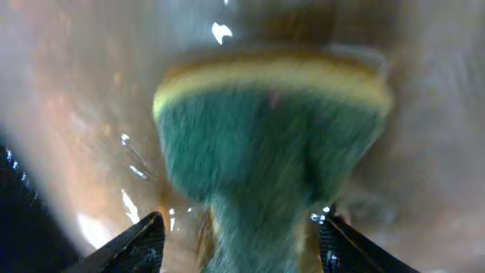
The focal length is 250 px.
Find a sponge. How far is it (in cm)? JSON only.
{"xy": [265, 129], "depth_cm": 7.4}
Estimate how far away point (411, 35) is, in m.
0.06
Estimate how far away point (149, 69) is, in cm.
7.8
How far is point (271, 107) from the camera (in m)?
0.07
